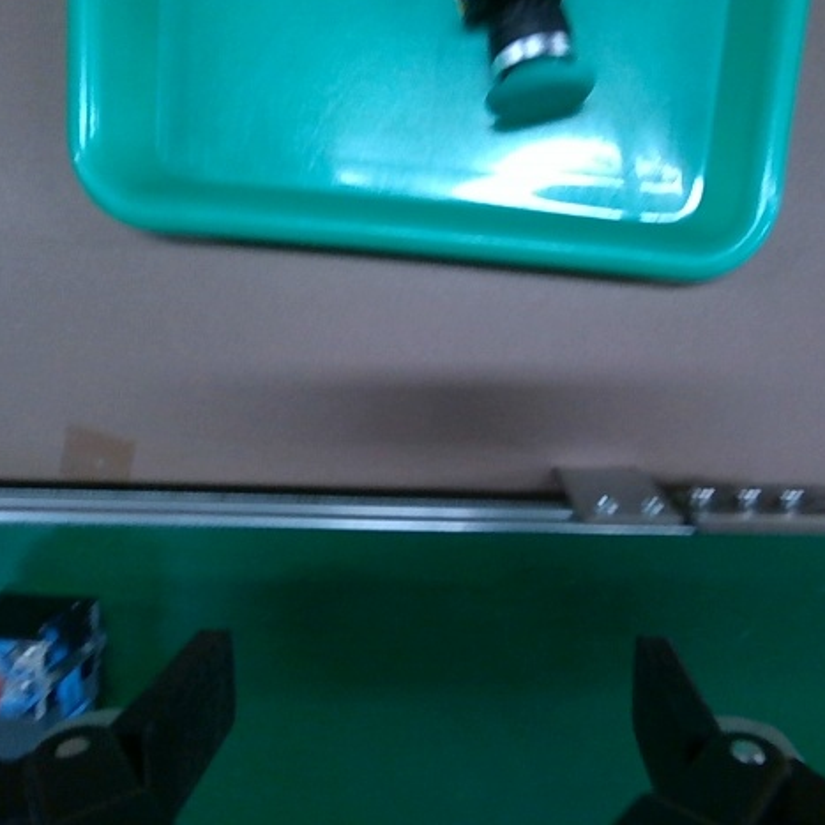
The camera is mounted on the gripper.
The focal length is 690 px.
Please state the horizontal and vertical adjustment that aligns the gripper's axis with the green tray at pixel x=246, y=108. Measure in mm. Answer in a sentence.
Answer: In the gripper's own frame, pointing the fingers straight at the green tray at pixel x=246, y=108 calls for a shift of 79 millimetres to the left and 160 millimetres up.
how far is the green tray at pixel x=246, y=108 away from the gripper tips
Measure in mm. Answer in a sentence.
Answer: Measured at the fingertips, my distance to the green tray at pixel x=246, y=108 is 213 millimetres.
